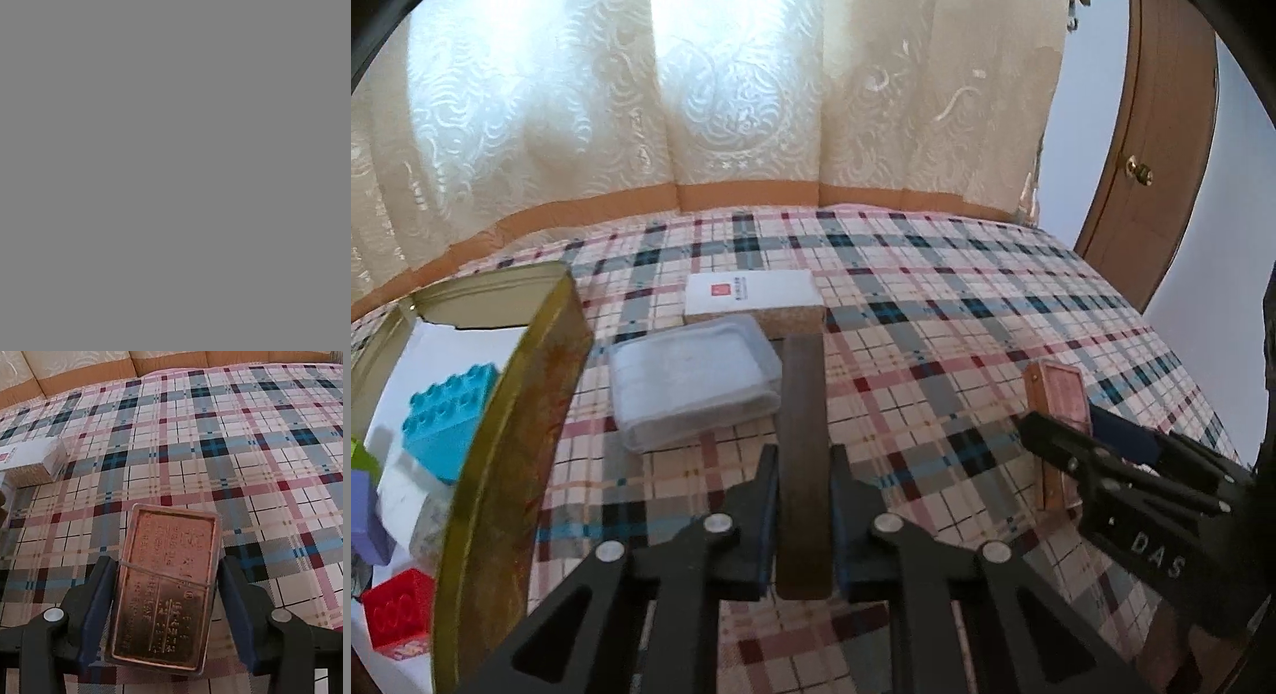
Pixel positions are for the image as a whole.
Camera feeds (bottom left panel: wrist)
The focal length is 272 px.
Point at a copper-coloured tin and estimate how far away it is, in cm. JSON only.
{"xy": [163, 587], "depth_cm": 10.7}
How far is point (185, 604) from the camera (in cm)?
10.3
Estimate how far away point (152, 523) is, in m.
0.115
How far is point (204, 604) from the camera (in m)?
0.104
